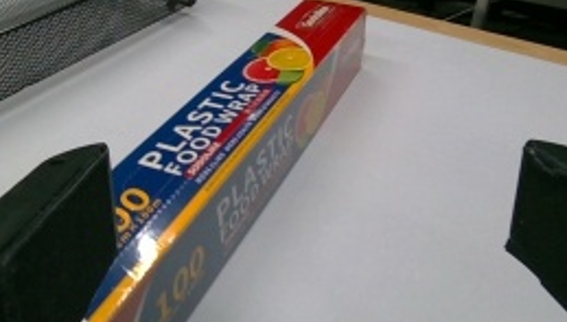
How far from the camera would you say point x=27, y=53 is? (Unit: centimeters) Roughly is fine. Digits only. 35
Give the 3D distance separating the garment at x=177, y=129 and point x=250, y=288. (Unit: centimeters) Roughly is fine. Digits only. not in this picture
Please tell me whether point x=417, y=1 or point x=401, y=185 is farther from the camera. point x=417, y=1
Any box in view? yes
